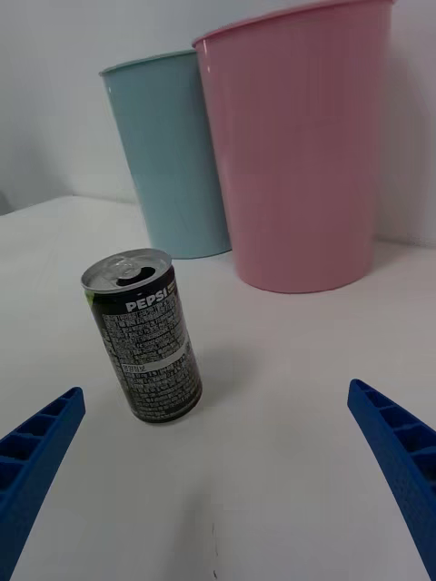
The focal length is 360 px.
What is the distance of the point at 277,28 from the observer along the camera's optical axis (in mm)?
238

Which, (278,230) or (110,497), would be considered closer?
(110,497)

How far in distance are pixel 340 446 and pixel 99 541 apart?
5.30 inches

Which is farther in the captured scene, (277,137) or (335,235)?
(335,235)

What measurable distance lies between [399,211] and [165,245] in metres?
0.278

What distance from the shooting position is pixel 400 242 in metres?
0.402

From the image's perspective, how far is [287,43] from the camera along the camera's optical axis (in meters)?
0.242

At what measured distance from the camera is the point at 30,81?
0.833 meters

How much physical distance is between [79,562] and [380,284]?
0.309 metres

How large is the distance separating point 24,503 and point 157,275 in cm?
12.2

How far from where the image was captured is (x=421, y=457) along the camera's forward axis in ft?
0.317

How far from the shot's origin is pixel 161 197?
427 millimetres

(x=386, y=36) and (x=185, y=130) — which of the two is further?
(x=185, y=130)

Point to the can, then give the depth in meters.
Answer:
[145,340], 0.199 meters

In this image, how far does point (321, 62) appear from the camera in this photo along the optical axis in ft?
0.811

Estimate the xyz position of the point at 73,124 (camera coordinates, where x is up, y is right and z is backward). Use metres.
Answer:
(0.377, -0.315, -0.790)

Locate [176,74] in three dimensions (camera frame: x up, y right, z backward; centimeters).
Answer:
(21.8, -3.7, -35.3)

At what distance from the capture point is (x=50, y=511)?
0.632 feet
